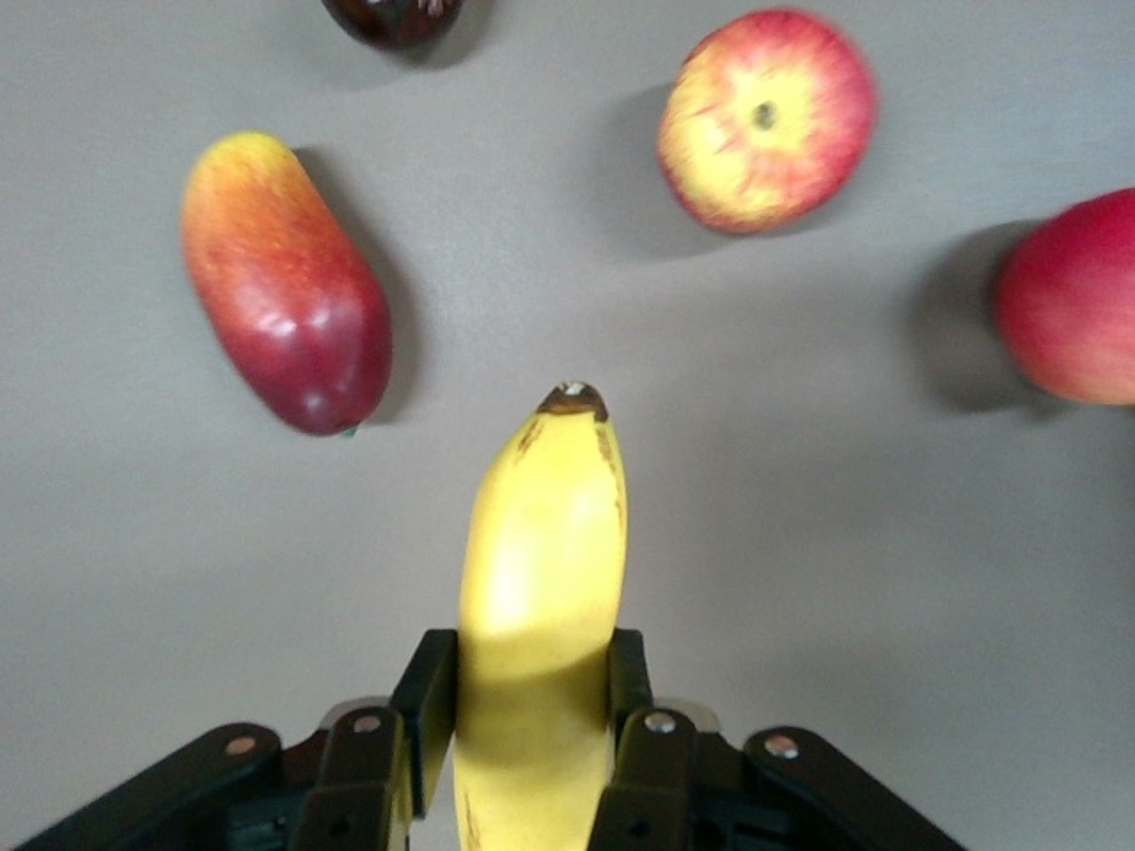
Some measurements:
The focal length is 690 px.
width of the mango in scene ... 6 centimeters.
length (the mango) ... 11 centimeters.
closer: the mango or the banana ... The banana.
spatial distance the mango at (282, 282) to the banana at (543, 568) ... 17 centimeters.
